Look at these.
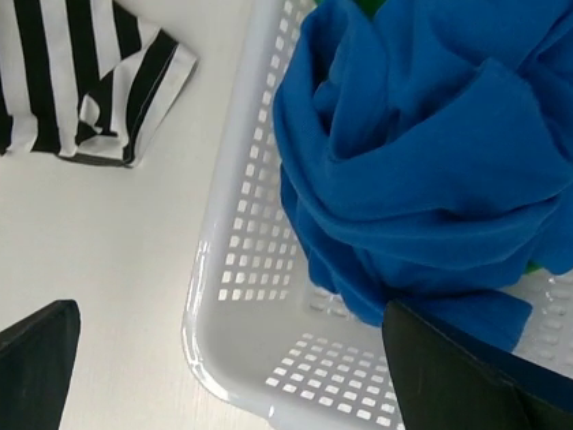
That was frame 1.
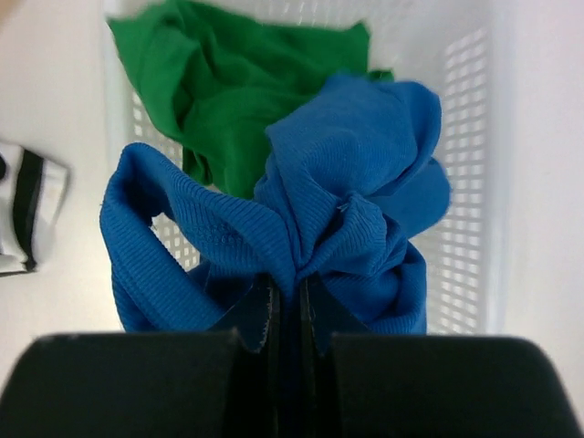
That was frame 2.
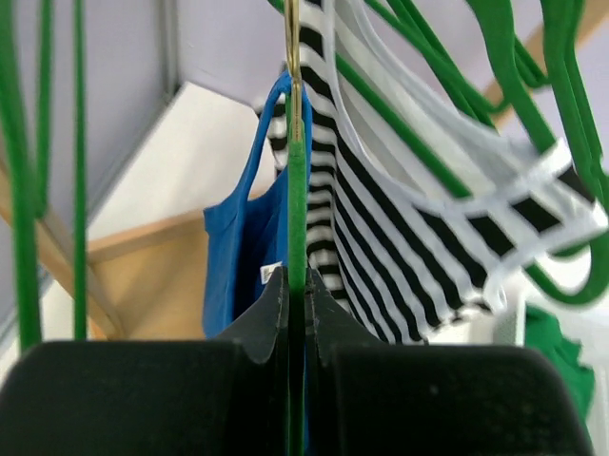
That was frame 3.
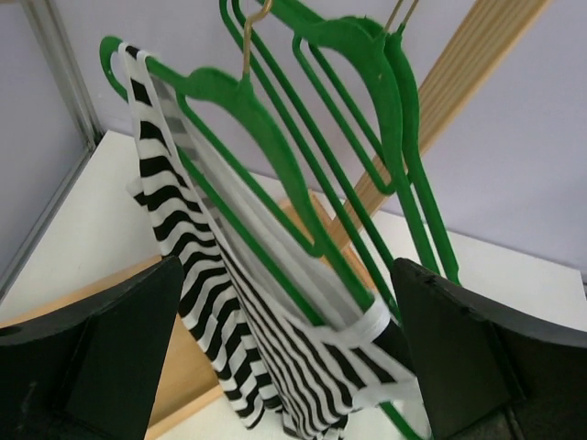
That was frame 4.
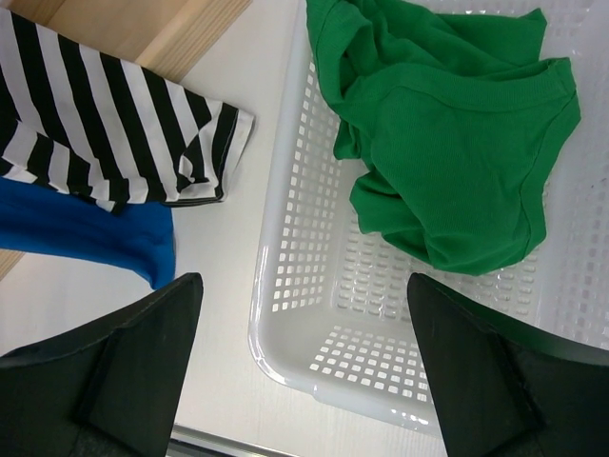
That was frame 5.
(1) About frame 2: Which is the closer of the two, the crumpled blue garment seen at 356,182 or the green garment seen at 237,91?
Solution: the crumpled blue garment
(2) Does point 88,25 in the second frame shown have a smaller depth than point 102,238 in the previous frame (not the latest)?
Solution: yep
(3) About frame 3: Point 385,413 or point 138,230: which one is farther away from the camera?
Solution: point 138,230
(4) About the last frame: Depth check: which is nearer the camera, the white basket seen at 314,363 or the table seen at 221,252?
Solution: the white basket
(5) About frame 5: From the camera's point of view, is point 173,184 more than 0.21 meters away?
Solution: yep
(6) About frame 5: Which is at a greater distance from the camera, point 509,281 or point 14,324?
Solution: point 14,324
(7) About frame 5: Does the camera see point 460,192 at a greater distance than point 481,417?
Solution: yep
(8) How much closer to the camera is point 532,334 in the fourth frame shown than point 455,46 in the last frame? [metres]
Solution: 0.225 meters
